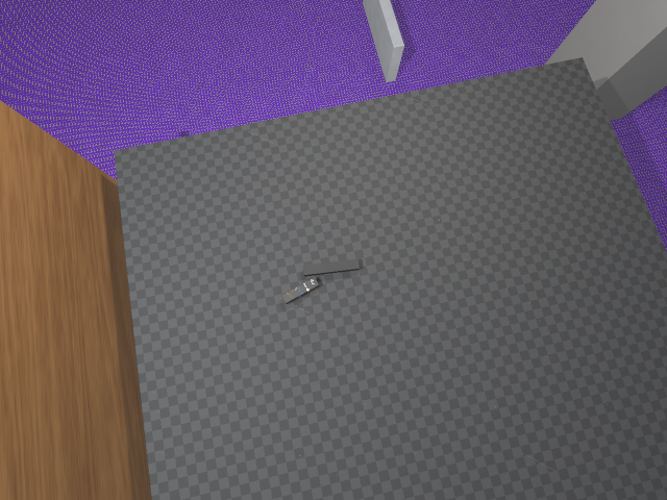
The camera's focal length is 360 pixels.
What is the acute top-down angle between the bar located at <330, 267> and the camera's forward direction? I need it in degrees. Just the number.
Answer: 81
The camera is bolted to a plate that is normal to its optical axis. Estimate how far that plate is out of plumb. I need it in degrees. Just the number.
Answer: 78
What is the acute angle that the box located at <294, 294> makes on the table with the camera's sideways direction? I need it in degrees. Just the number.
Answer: 29
